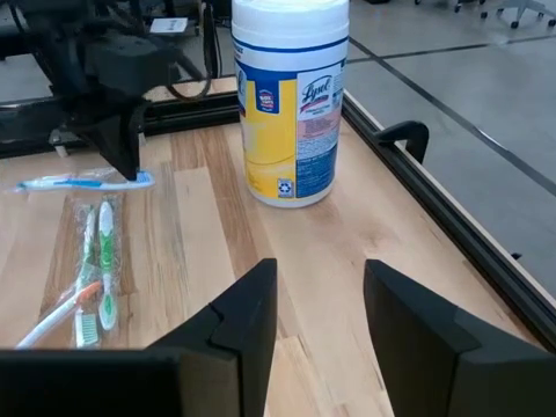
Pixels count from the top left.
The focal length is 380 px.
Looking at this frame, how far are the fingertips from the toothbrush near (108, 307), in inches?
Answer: 11.2 in
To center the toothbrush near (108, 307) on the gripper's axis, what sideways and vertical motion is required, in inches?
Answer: left 6.6 in, down 5.6 in
